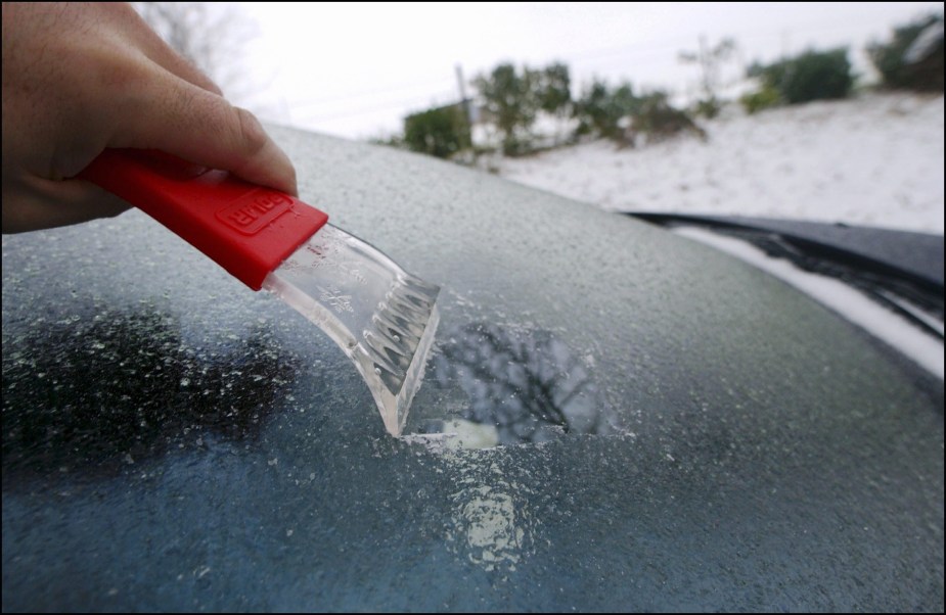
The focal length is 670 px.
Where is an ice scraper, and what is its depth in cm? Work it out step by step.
Pixel: (290, 263)
Edges: (109, 149), (425, 355)
Apparent size = √((425 - 109)² + (355 - 149)²) = 377 px
Real size ≈ 17.7 cm
Depth = focal length × real size / apparent size = 670 × 17.7 / 377 = 31.5 cm
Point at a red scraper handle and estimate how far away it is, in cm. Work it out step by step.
Pixel: (211, 208)
Edges: (92, 161), (299, 245)
Apparent size = √((299 - 92)² + (245 - 161)²) = 223 px
Real size ≈ 10.2 cm
Depth = focal length × real size / apparent size = 670 × 10.2 / 223 = 30.6 cm
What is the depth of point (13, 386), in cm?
29.0
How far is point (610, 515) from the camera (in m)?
0.30
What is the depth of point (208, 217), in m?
0.30
